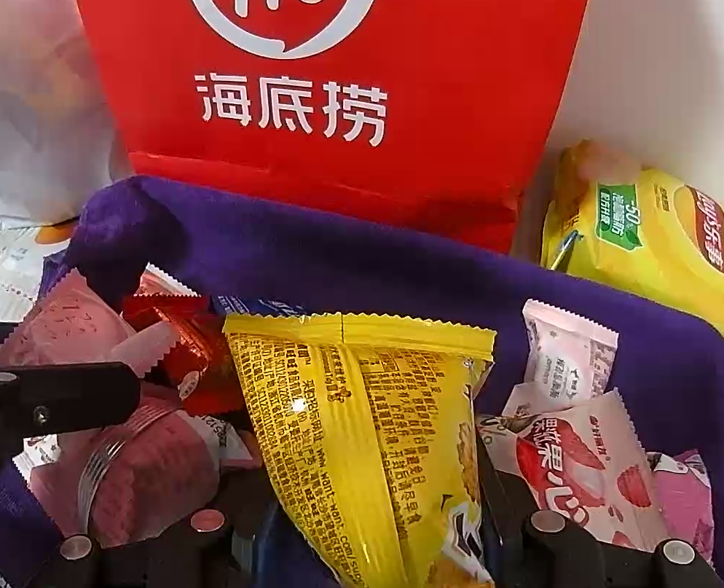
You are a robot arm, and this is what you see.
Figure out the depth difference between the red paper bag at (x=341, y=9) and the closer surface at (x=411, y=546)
My estimate is 3.0 in.
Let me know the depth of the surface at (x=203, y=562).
It's 2.6 in away.
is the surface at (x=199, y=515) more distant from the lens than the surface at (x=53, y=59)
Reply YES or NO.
NO
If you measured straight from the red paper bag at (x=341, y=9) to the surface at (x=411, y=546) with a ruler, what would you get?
Close to 6.6 in.
